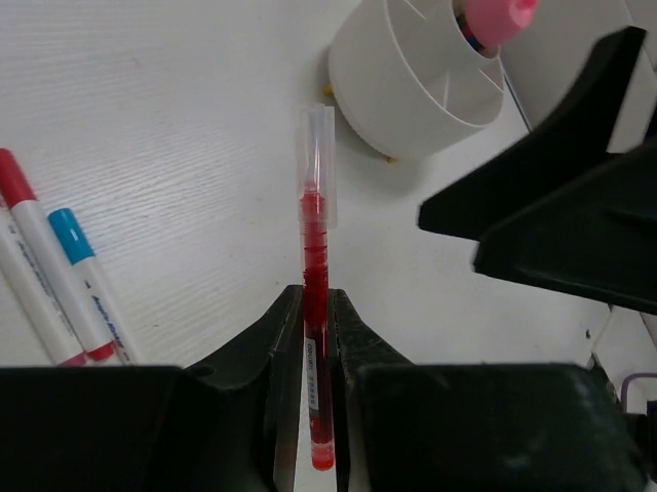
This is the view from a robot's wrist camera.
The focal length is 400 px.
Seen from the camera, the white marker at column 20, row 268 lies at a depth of 19.8cm.
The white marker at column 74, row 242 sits 21.5cm from the camera.
